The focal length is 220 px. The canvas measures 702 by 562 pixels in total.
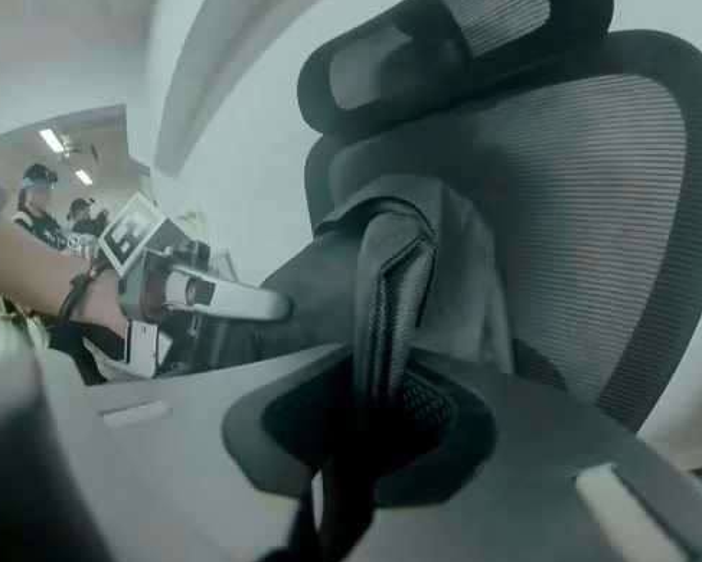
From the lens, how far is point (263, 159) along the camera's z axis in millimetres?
533

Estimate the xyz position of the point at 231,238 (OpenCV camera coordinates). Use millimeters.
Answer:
(-536, -174, 902)

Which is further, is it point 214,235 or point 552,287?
point 214,235

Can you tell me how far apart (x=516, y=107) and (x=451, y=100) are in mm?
69

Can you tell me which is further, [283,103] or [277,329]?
[283,103]

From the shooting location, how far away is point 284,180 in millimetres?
502

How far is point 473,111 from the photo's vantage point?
16.0 cm

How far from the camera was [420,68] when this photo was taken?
168 mm

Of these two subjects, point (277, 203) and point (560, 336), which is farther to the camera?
point (277, 203)

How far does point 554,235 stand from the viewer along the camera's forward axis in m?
0.147

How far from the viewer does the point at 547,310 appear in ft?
0.535

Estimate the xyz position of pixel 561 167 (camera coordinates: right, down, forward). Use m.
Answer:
(0.185, -0.092, 0.123)

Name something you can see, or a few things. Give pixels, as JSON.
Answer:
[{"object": "padded mesh strap", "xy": [391, 296]}]

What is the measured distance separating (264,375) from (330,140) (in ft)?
1.195

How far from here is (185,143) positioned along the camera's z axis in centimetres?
100.2

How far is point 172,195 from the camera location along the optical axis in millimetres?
1484

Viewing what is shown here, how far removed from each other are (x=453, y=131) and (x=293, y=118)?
0.389 meters

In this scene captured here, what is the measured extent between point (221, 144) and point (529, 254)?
38.67 inches
